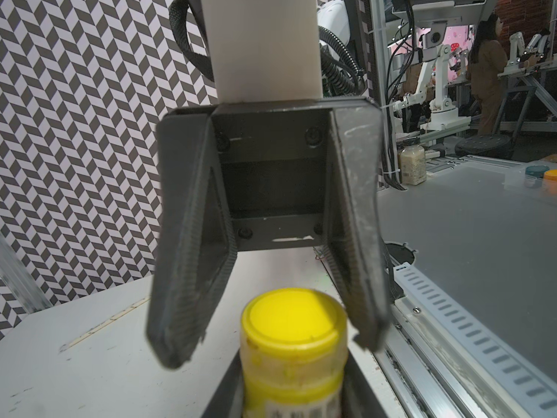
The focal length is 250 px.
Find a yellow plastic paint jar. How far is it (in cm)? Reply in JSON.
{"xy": [294, 336], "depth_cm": 6.7}
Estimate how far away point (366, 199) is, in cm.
7.4
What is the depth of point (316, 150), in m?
0.11
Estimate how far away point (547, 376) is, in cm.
22.7
